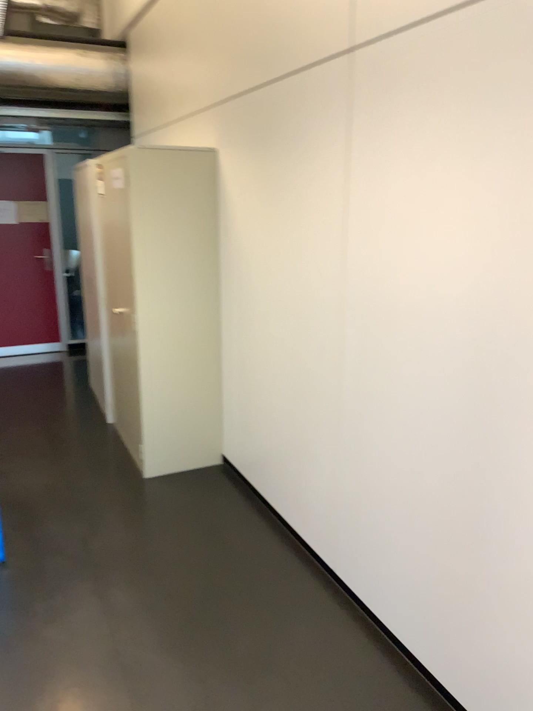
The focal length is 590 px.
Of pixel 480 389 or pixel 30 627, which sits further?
pixel 30 627

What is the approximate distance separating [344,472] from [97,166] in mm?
2425

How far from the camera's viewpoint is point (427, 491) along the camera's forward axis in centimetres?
189

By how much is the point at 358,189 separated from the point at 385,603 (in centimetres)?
150

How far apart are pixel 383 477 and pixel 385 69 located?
1359 mm

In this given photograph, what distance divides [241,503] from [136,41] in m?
3.52

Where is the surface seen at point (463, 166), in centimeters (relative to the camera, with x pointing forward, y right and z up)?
(160, 54, 49)

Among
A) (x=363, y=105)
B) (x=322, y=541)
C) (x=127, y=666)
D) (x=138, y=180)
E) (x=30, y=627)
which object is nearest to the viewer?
(x=363, y=105)

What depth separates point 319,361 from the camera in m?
2.43

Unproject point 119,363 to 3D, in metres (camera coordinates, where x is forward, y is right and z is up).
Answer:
(3.67, -0.90, -0.10)

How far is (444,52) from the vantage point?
1626mm

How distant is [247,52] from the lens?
8.94ft

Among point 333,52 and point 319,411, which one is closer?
point 333,52

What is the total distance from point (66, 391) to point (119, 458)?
1.41m

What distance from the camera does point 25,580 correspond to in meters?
2.56

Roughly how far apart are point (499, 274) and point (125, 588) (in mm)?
1970

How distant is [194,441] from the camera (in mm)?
3721

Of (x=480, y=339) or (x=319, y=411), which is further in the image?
(x=319, y=411)

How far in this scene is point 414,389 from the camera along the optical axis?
1906mm

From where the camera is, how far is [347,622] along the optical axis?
2326 mm

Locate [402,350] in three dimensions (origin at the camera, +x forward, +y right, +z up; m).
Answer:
(1.94, 0.45, -0.01)

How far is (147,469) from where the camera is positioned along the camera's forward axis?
11.7 feet

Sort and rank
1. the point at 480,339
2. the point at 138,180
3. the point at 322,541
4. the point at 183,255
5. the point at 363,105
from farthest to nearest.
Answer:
1. the point at 183,255
2. the point at 138,180
3. the point at 322,541
4. the point at 363,105
5. the point at 480,339
